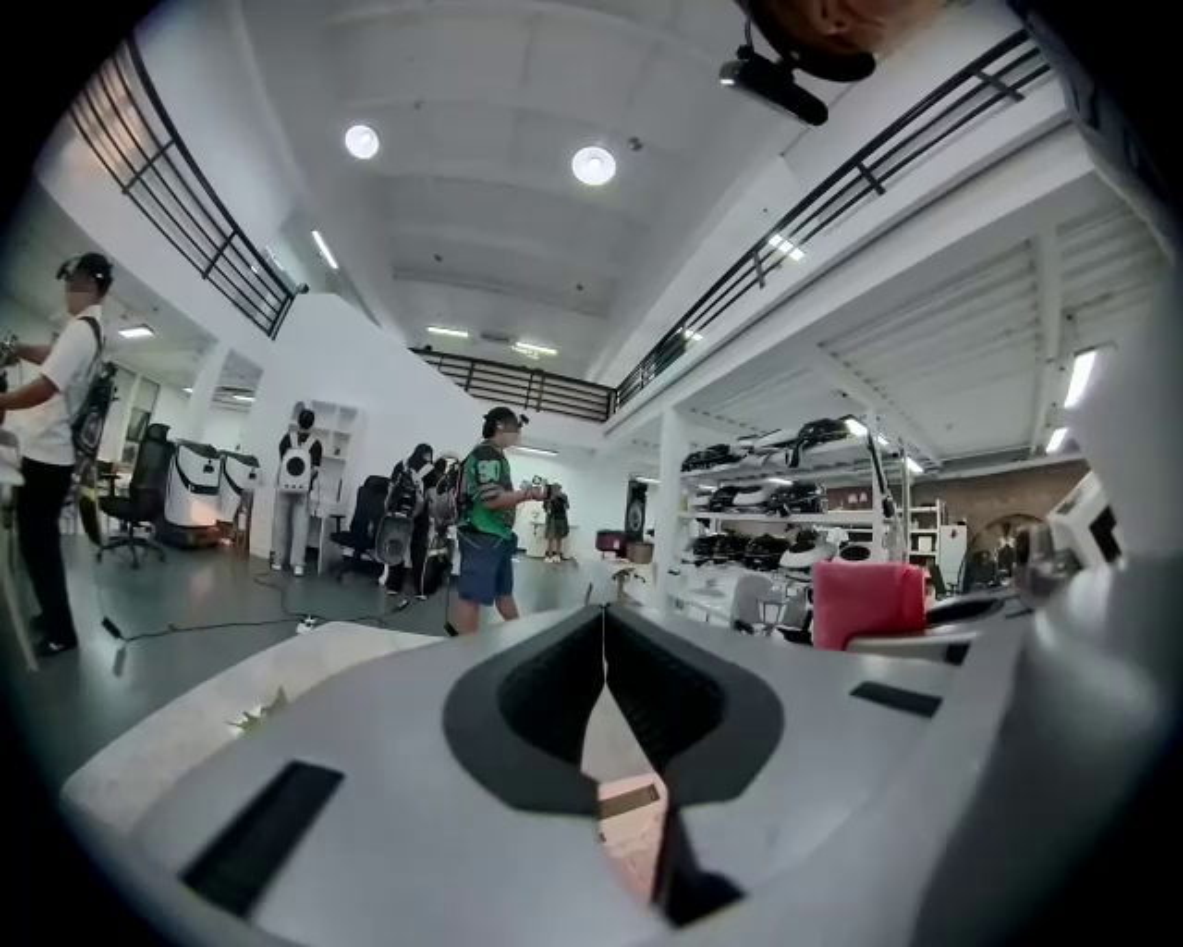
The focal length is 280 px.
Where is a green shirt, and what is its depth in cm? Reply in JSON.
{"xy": [487, 468], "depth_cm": 158.5}
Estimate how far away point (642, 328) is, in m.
5.258
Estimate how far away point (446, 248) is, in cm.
441.4
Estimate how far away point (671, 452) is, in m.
3.105
